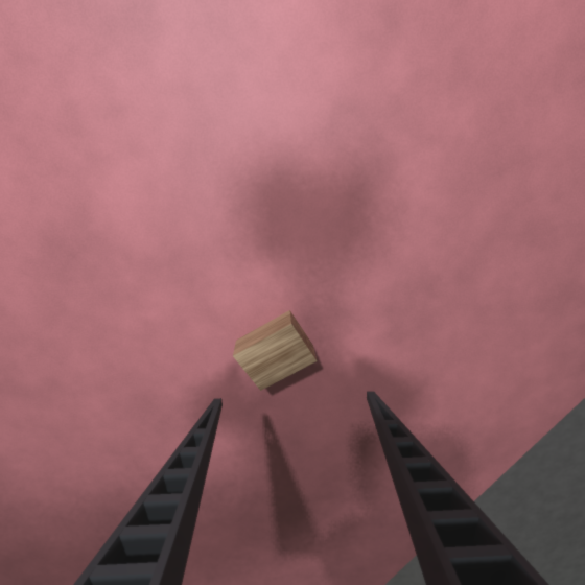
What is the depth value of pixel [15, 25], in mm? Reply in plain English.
Maybe 148 mm.
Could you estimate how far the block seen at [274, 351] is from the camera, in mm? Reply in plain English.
I'd say 201 mm.
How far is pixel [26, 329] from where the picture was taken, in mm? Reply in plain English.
207 mm from the camera.
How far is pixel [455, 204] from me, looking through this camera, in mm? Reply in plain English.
The camera is 192 mm from pixel [455, 204].
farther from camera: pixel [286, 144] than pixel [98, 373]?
Nope
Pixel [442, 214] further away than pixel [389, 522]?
Nope
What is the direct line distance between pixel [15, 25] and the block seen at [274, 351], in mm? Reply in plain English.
About 211 mm.
